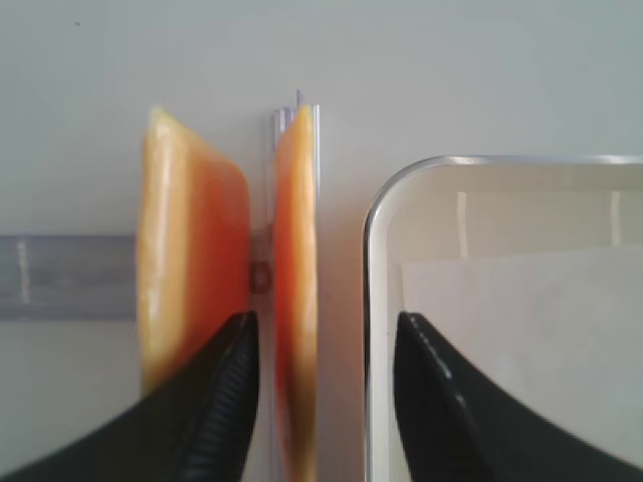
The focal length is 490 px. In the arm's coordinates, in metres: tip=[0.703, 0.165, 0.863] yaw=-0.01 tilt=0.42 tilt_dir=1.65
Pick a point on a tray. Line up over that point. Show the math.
Tray: pixel (374, 300)
Spot straight below the gripper: (326, 332)
Error right in the image ≈ 0.017 m
Error up in the image ≈ -0.001 m
Image right, in the arm's axes = (cos(yaw), sin(yaw)) = (cos(-0.01), sin(-0.01)) = (1.000, -0.010)
Image up, in the arm's axes = (-sin(yaw), cos(yaw)) = (0.010, 1.000)
Move = error right * image right + error up * image up = 0.017 * (1.000, -0.010) + (-0.001) * (0.010, 1.000) = (0.017, -0.001) m
Target = tip + move = (0.703, 0.165) + (0.017, -0.001) = (0.720, 0.164) m
Distance to move = sqrt(0.017^2 + (-0.001)^2) = 0.017 m
Already lined up (within 0.02 m)? 0.017 < 0.02, so yes
